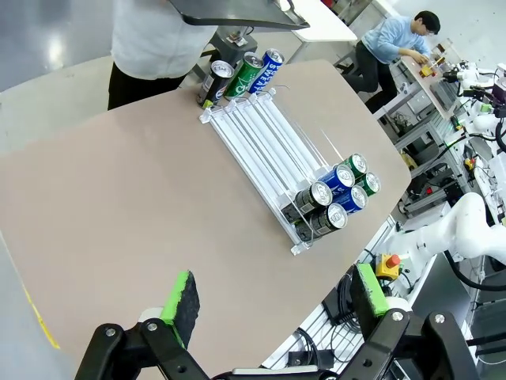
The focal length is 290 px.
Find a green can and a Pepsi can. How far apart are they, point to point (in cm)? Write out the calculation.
Green can: pixel (369, 182), depth ~ 61.1 cm
Pepsi can: pixel (340, 178), depth ~ 56.9 cm
Offset in the image plane ~ 8.5 cm
Depth offset = 61.1 - 56.9 = 4.2 cm
Distance = sqrt(offset in the image plane**2 + depth offset**2) = sqrt(8.5**2 + 4.2**2) = 9.5 cm
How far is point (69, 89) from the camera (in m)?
1.419
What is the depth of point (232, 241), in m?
0.562
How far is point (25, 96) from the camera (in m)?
1.259
